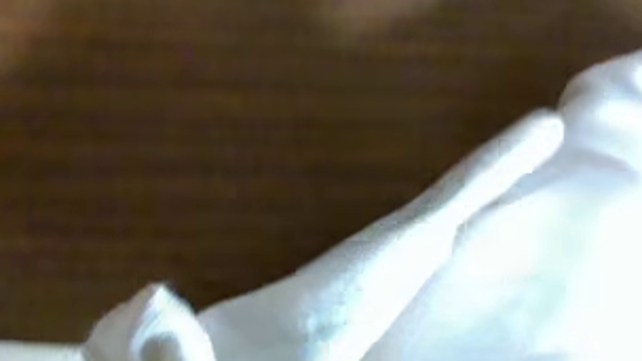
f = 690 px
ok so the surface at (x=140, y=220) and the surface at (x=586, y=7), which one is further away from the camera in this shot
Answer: the surface at (x=586, y=7)
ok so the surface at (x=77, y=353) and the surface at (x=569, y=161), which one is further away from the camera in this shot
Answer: the surface at (x=569, y=161)
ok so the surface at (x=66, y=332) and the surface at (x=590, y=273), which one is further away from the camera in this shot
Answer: the surface at (x=590, y=273)
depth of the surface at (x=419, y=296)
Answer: 0.153 metres
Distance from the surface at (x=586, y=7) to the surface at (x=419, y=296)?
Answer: 0.077 metres
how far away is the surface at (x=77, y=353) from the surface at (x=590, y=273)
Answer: 0.112 metres
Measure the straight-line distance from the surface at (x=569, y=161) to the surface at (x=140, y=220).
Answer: 0.094 metres
